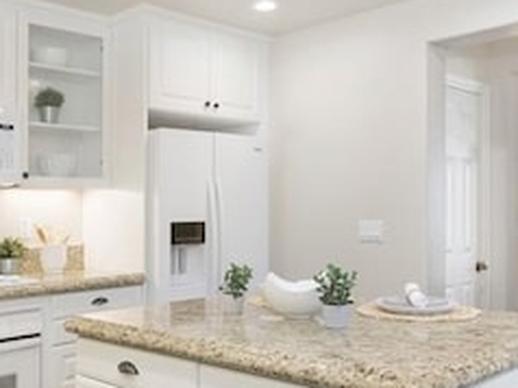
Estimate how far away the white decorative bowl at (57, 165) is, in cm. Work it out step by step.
Endpoints: (33, 166), (75, 167)
Actual size ≈ 24.7 cm
Size in pixels = √((75 - 33)² + (167 - 166)²) = 42 px
Focal length ≈ 650 px
Distance = focal length · actual size / size in pixels = 650 · 24.7 / 42 = 382.3 cm
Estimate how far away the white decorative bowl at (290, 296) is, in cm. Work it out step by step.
Endpoints: (261, 290), (320, 301)
Actual size ≈ 18.9 cm
Size in pixels = √((320 - 261)² + (301 - 290)²) = 60 px
Distance = focal length · actual size / size in pixels = 650 · 18.9 / 60 = 204.7 cm
